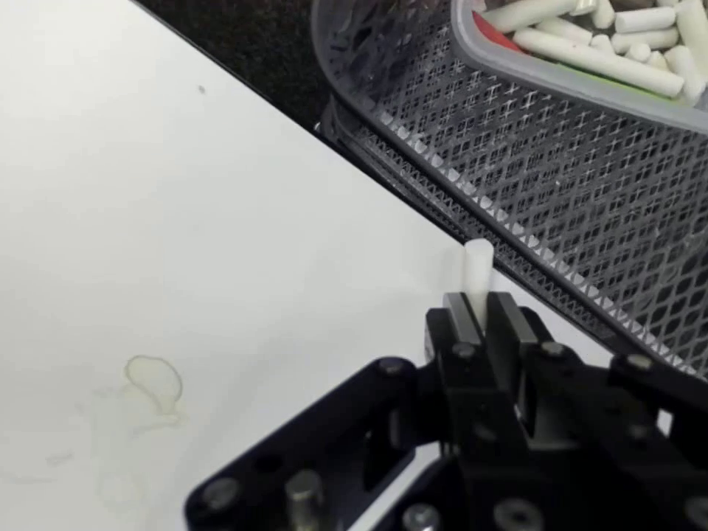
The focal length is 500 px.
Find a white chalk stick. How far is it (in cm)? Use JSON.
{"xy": [546, 45], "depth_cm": 22.8}
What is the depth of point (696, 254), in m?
0.27
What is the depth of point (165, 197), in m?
0.17
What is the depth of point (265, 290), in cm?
17.3
